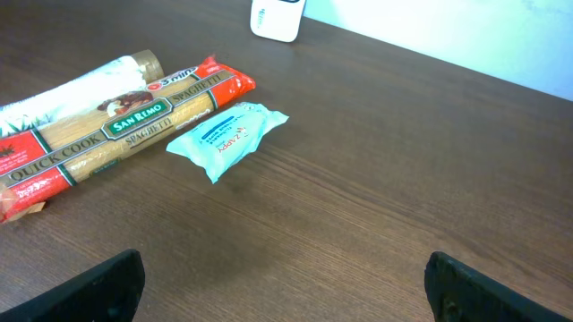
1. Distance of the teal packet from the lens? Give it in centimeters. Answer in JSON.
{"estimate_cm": 32.5}
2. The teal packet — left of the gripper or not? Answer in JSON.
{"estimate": true}
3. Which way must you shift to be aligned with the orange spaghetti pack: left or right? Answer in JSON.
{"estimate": "left"}
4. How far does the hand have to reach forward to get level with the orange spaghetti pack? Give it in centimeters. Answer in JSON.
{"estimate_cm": 18.8}
